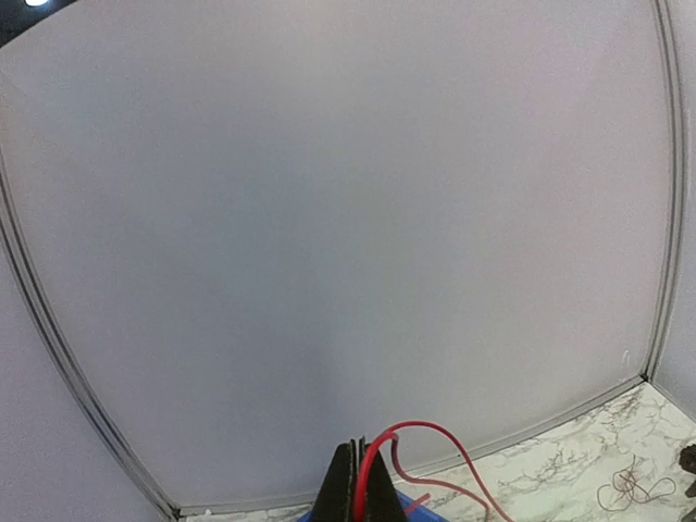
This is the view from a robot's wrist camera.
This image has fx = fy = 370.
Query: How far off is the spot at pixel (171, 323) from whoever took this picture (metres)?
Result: approximately 0.495 m
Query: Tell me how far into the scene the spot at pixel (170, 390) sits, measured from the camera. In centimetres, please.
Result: approximately 53.4 cm
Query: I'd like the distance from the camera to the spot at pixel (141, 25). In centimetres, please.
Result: approximately 35.3 cm
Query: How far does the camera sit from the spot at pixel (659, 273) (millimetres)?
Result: approximately 616 mm
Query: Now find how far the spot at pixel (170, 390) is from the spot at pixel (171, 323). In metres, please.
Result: approximately 0.131 m
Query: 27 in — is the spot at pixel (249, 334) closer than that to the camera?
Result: yes
